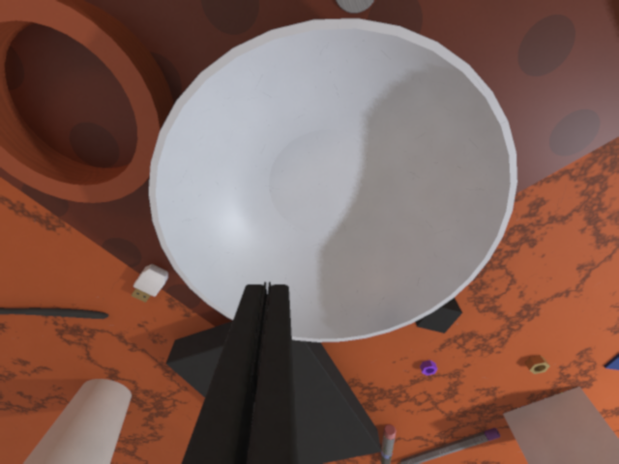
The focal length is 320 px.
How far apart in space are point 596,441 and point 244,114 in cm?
42.0

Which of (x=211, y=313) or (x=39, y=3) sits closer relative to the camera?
(x=39, y=3)

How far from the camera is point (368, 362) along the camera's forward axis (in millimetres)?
310

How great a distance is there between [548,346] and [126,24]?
0.401 m

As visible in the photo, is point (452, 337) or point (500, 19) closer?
point (500, 19)

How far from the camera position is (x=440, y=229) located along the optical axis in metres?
0.197

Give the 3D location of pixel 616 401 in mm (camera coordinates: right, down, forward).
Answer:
(338, 187, 357)

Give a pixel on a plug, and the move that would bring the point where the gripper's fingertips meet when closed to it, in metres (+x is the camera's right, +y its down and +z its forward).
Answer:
(149, 282), offset (-0.105, 0.018, 0.137)

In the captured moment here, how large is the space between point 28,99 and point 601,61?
0.305m

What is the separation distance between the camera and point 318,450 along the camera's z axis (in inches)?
14.06

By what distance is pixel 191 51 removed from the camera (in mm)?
164

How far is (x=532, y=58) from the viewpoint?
0.168 metres

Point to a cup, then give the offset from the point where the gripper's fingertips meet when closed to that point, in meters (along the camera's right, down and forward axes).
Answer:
(85,426), offset (-0.181, 0.149, 0.177)

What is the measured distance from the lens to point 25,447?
0.395m

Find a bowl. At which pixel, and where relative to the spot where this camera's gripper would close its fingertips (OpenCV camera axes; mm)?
(335,176), offset (29, -54, 96)

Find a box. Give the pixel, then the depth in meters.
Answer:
(317, 395), 0.296 meters

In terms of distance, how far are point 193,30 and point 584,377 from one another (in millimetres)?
452

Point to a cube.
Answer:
[441, 317]

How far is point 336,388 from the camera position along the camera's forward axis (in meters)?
0.290

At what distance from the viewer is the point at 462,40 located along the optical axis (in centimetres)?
16.3

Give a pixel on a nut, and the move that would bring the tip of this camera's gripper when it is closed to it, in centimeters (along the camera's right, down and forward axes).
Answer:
[428, 367], offset (12.6, 10.8, 20.3)

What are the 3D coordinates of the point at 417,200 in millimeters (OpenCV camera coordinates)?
(67, -20, 201)
